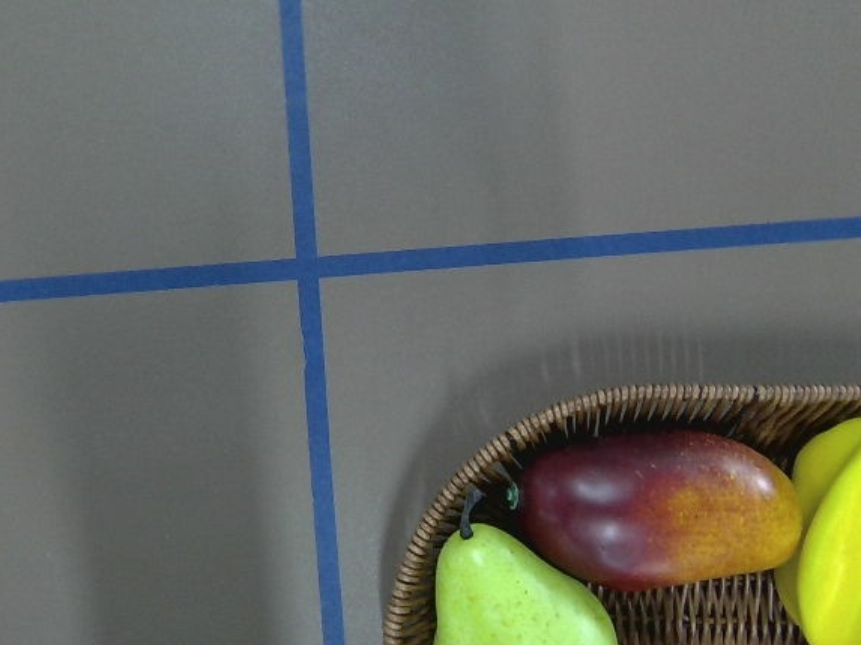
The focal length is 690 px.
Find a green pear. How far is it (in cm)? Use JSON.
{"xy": [516, 626], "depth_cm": 26.1}
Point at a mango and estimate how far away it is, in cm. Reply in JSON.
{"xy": [657, 505], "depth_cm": 26.8}
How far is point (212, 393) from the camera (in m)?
0.330
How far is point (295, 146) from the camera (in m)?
0.327
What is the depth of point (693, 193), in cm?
32.8
